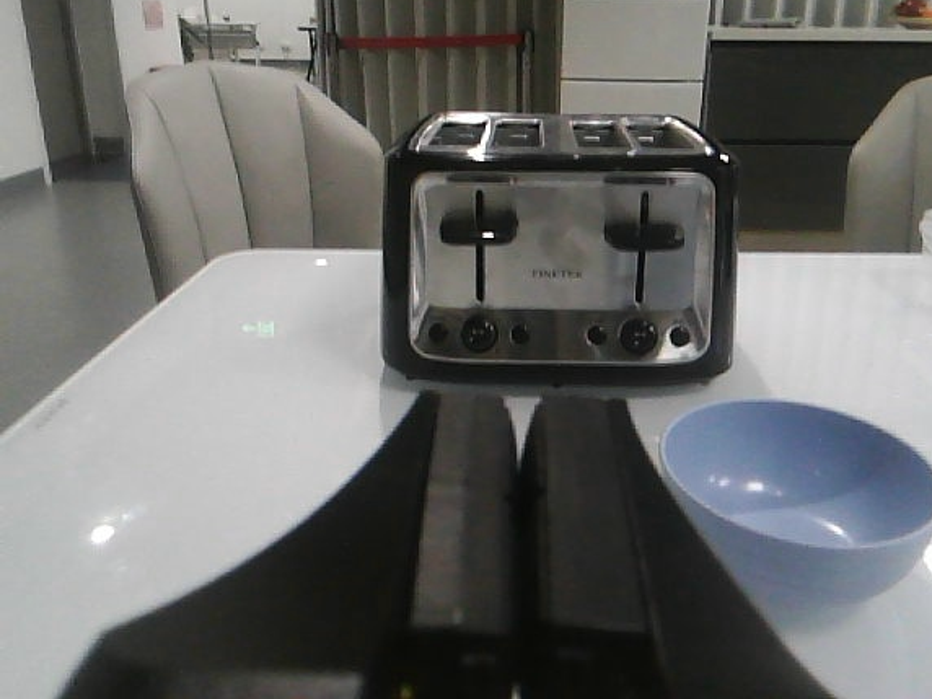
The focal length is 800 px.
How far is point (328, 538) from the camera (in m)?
0.081
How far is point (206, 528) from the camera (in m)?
0.436
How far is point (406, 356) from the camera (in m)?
0.584
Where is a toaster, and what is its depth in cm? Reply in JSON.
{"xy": [559, 246], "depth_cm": 56.3}
